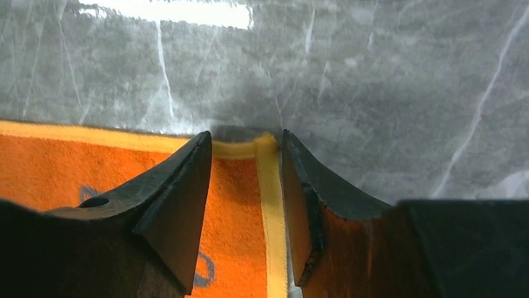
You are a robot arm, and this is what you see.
What lateral correction lines the TCP up with the orange-brown soft cloth towel @ (43, 166)? Answer in centimetres. A rough figure will do. Format: JSON Use signs: + is right.

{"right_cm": -10}

